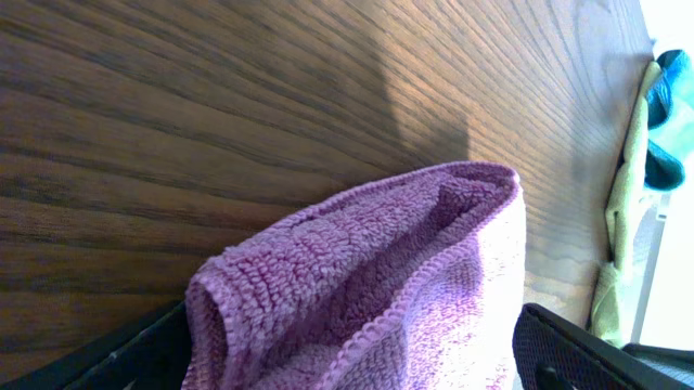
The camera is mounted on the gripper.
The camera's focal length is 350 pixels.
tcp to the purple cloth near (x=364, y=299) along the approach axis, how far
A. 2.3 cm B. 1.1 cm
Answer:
B.
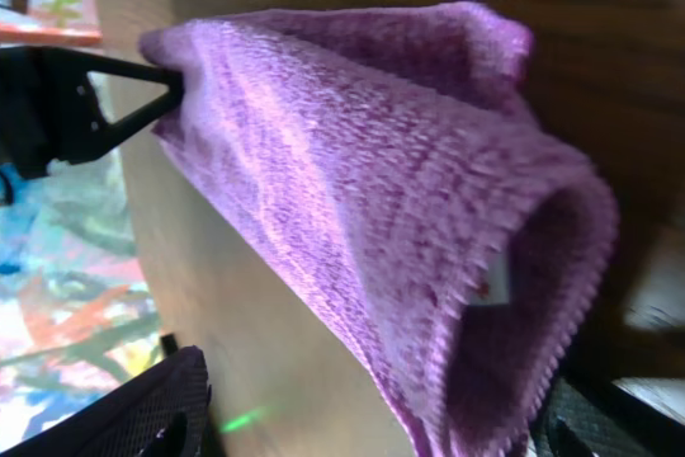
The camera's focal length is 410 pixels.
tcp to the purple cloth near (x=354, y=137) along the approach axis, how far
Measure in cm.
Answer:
0.6 cm.
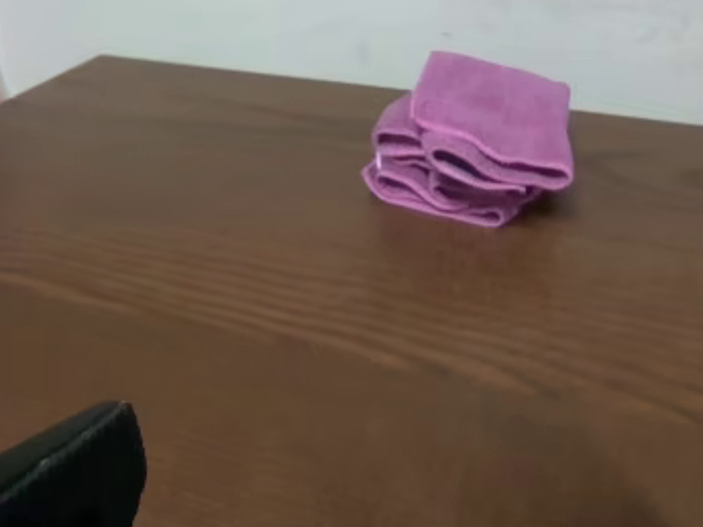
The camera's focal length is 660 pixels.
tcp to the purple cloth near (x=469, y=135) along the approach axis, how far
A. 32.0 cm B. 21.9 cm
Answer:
A.
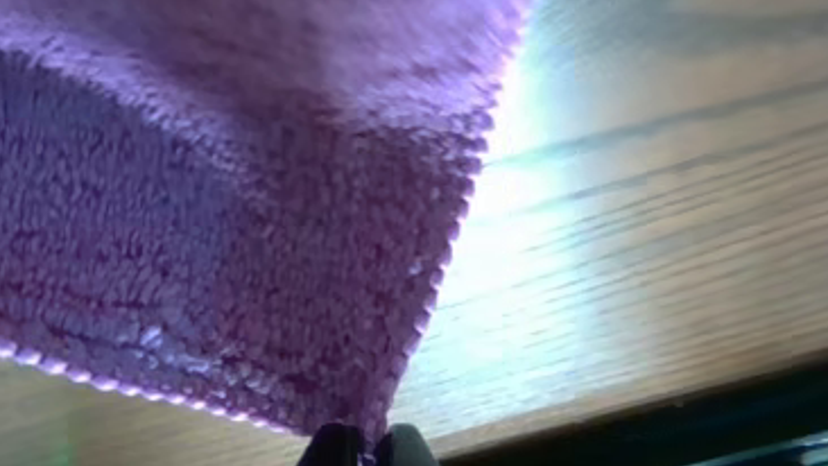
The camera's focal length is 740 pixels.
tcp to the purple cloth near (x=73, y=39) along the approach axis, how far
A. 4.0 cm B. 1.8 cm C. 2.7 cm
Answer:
A.
